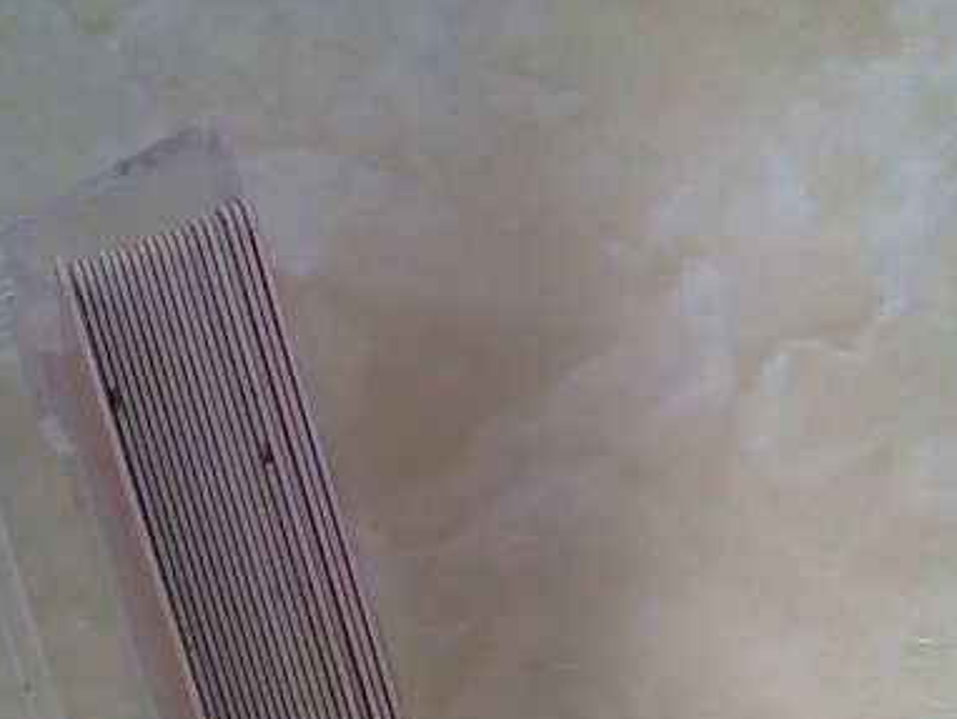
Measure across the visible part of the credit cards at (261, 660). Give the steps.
True size ~ 1.9 cm
Opposite edges: (177, 686), (373, 626)
Apparent size = sqrt((373 - 177)**2 + (686 - 626)**2) = 205 px
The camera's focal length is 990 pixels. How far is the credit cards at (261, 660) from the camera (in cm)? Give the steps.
Distance = focal length * true size / apparent size = 990 * 1.9 / 205 = 9.2 cm
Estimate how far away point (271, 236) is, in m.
0.169
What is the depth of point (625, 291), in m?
0.157
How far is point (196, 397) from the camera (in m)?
0.091
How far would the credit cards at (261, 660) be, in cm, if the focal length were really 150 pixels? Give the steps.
Distance = focal length * true size / apparent size = 150 * 1.9 / 205 = 1.4 cm
